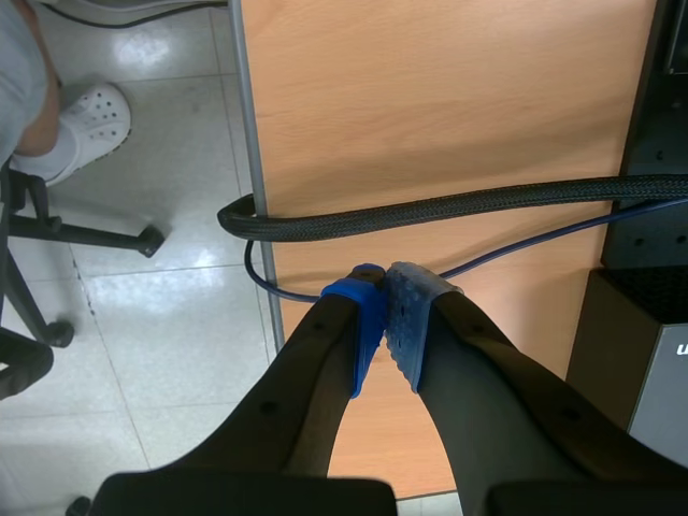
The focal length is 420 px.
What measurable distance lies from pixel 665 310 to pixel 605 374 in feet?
0.21

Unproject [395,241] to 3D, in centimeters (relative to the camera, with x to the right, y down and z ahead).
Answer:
(3.3, -1.7, 29.2)

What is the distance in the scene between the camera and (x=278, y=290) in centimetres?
30.0

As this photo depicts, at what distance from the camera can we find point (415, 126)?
0.26 m

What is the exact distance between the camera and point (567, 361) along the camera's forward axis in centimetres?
34.1

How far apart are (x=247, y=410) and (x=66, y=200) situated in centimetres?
111.3

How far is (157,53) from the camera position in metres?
0.85

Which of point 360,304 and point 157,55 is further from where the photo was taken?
point 157,55

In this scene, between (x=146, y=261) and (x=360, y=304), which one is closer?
(x=360, y=304)

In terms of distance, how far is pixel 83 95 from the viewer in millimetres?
816

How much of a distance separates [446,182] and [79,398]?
132.0 cm

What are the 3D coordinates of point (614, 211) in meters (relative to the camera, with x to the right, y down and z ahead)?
(0.182, -0.038, 0.285)

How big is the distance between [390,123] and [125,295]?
3.339 ft

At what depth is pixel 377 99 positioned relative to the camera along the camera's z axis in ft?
0.83

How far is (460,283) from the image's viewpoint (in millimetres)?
308

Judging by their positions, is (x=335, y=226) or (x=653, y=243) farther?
(x=653, y=243)

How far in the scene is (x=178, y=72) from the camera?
86.9 cm

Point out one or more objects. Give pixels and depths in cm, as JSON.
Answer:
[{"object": "tiled floor", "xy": [162, 324], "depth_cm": 111.2}]
